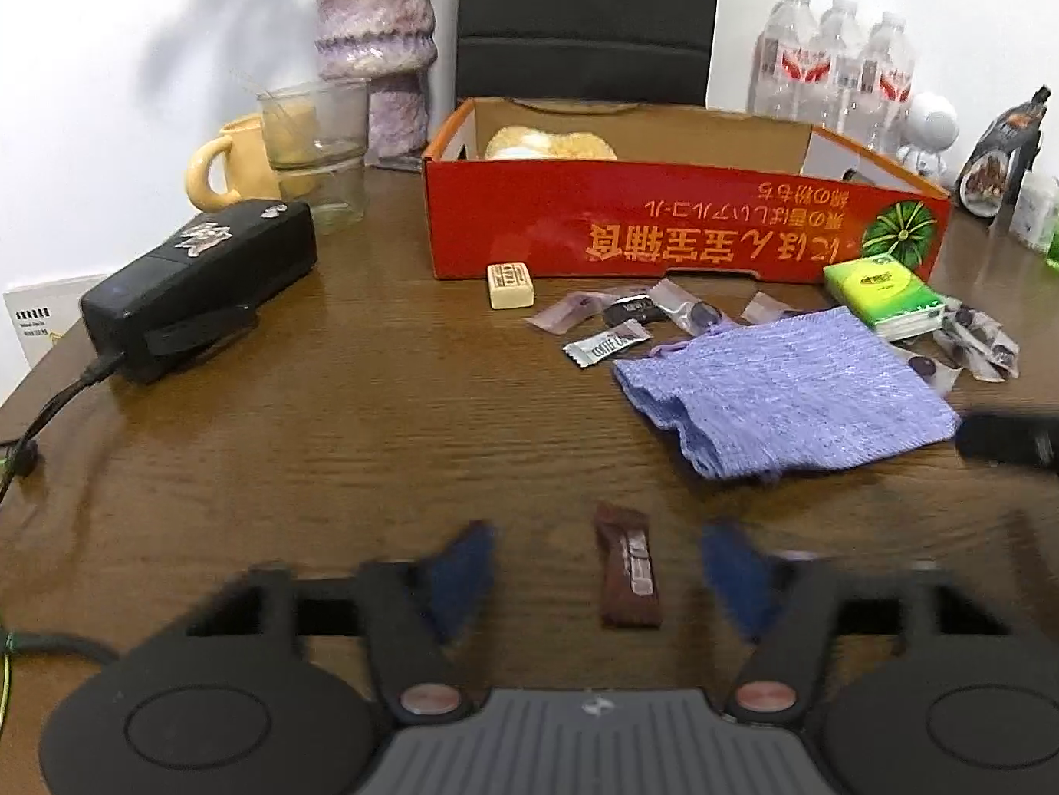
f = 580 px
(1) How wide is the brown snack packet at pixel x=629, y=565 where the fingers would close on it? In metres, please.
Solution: ~0.016 m
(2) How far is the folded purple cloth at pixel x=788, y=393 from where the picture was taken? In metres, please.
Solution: ~0.226 m
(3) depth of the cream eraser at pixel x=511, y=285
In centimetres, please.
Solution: ~28.2 cm
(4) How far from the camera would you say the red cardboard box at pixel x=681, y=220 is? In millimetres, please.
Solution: ~299 mm
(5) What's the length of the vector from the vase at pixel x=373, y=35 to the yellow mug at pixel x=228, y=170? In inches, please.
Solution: ~7.4 in
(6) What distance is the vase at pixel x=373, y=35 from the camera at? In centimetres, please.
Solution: ~43.9 cm
